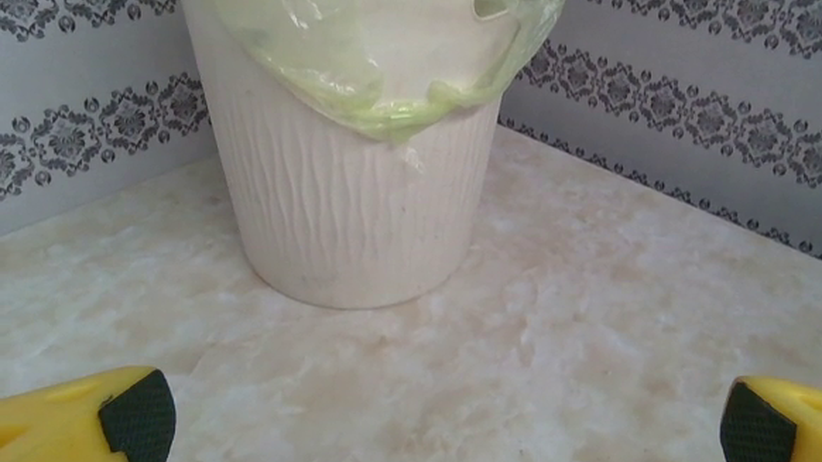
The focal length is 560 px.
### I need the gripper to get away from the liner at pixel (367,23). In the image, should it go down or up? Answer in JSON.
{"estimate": "down"}

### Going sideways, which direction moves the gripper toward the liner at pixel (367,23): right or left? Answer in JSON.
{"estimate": "left"}

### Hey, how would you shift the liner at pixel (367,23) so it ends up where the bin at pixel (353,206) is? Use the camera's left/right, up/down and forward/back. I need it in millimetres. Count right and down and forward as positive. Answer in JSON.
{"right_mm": -22, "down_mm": 102, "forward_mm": 89}

